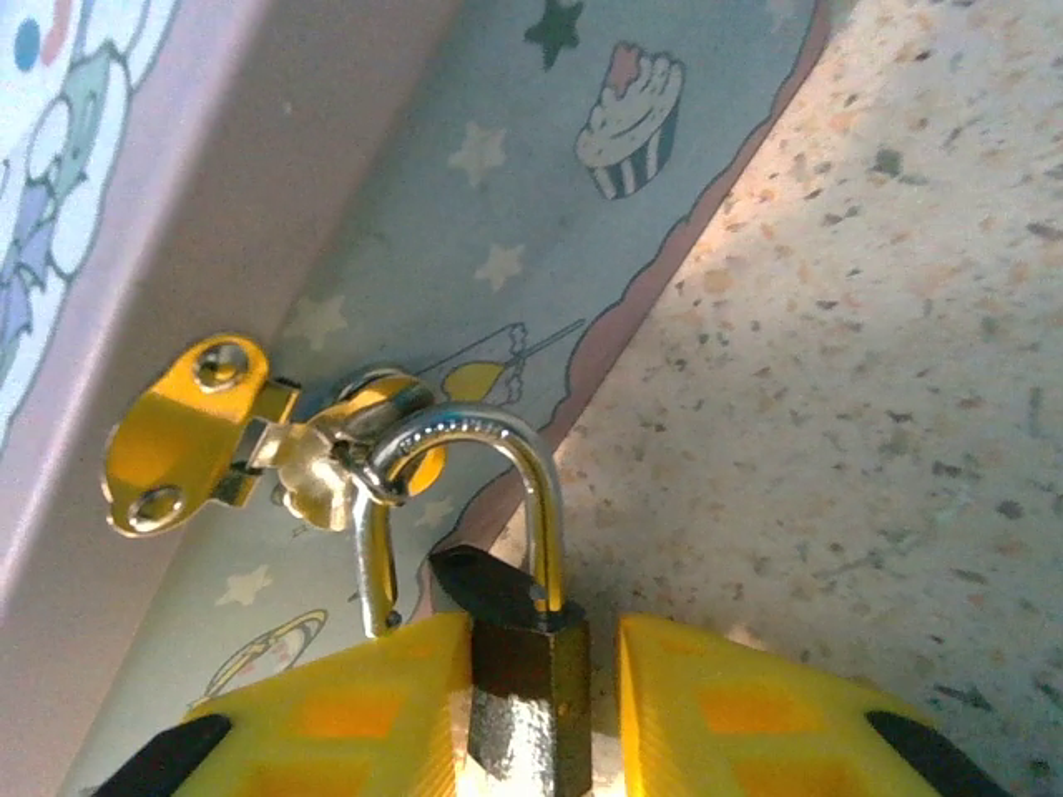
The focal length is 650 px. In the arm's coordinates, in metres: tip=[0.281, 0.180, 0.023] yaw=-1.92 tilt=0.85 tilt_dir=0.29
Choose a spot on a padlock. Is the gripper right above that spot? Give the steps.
Padlock: at (529, 721)
Going straight down, the gripper lands at: (543, 646)
Gap right in the image ≈ -0.001 m
Gap up in the image ≈ -0.010 m
Image right, in the arm's axes = (cos(yaw), sin(yaw)) = (cos(-1.92), sin(-1.92)) = (-0.342, -0.940)
Image up, in the arm's axes = (-sin(yaw), cos(yaw)) = (0.940, -0.342)
Move = gap right · image right + gap up · image up = -0.001 · (-0.342, -0.940) + (-0.010) · (0.940, -0.342) = (-0.009, 0.004) m
Target = tip + move = (0.281, 0.180) + (-0.009, 0.004) = (0.272, 0.184) m
Distance to move = √((-0.009)² + 0.004²) = 0.010 m
Lined up (within 0.02 m)? 0.010 < 0.02, so yes
